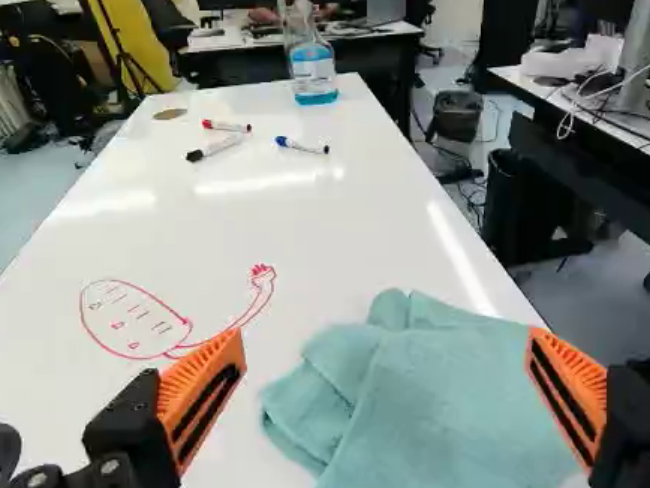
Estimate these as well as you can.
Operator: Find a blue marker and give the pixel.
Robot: (297, 145)
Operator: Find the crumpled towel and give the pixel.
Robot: (433, 446)
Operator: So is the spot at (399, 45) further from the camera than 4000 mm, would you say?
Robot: no
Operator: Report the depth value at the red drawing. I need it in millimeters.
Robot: about 399 mm
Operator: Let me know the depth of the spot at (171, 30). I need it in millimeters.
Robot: about 2754 mm
